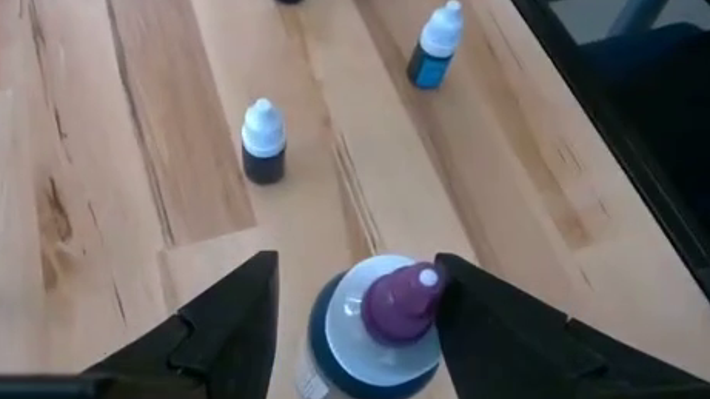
farther from viewpoint the larger violet bottle at (365, 342) vs pixel (535, 79) - pixel (535, 79)
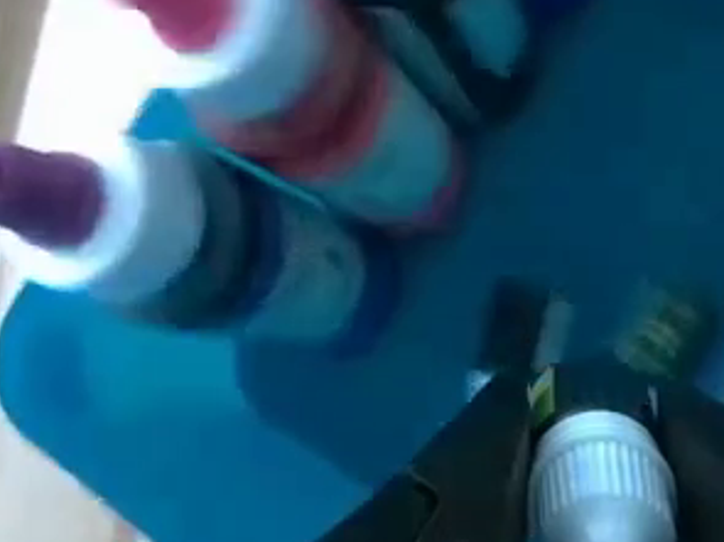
farther from viewpoint the small food coloring bottle at (602, 506) vs pixel (406, 290) - pixel (406, 290)
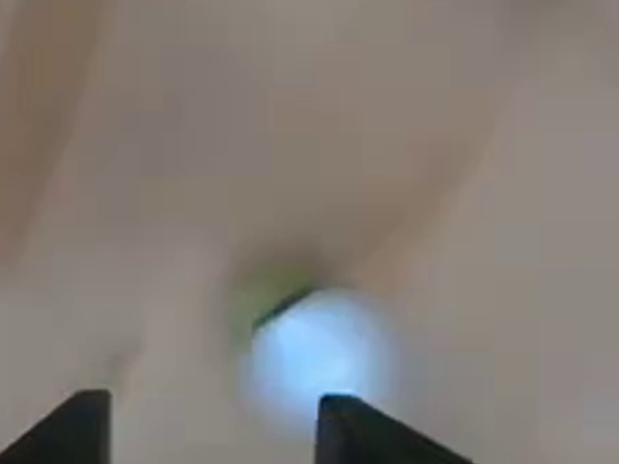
farther from viewpoint pixel (106, 252) vs pixel (601, 313) - pixel (601, 313)
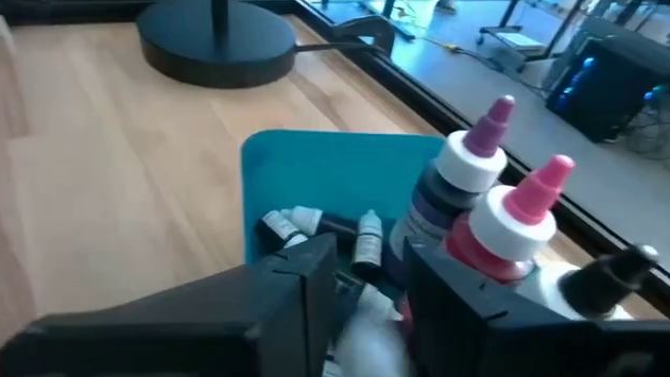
farther from viewpoint pixel (608, 198) vs the tiny white-capped bottle at (364, 324) - pixel (608, 198)
